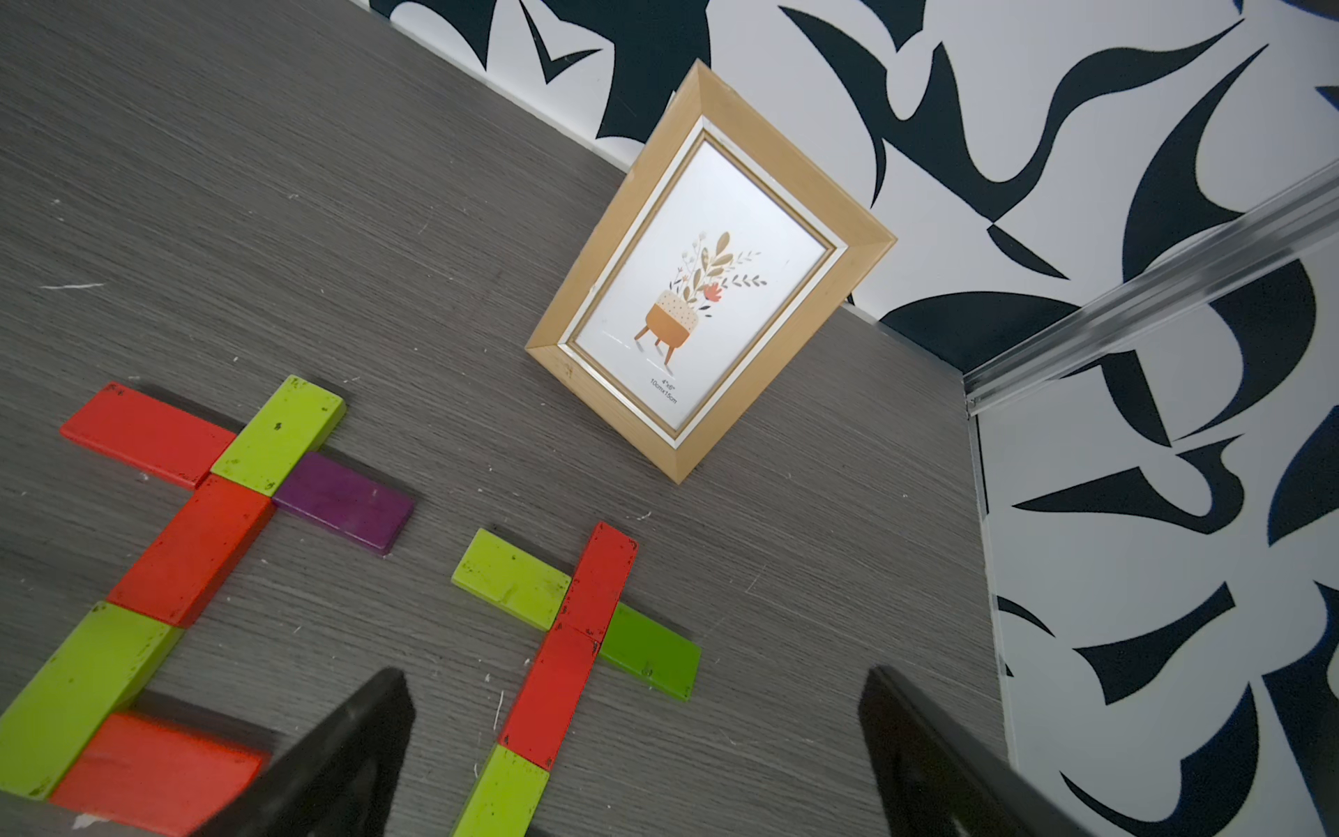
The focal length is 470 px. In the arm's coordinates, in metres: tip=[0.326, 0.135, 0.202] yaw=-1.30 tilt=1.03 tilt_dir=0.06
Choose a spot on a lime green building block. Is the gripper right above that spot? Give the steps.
Lime green building block: pixel (509, 789)
Spot straight below the gripper: (530, 705)
Offset right in the image ≈ -0.006 m
Offset up in the image ≈ -0.033 m
Image right, in the arm's axes = (cos(yaw), sin(yaw)) = (cos(-1.30), sin(-1.30)) = (0.267, -0.964)
Image up, in the arm's axes = (-sin(yaw), cos(yaw)) = (0.964, 0.267)
Move = offset right × image right + offset up × image up = -0.006 × (0.267, -0.964) + (-0.033) × (0.964, 0.267) = (-0.033, -0.003) m
Goal = tip + move = (0.326, 0.135) + (-0.033, -0.003) = (0.293, 0.132) m
Distance to move = √((-0.033)² + (-0.003)²) = 0.033 m
Lined up (within 0.02 m)? 0.033 ≥ 0.02, so no
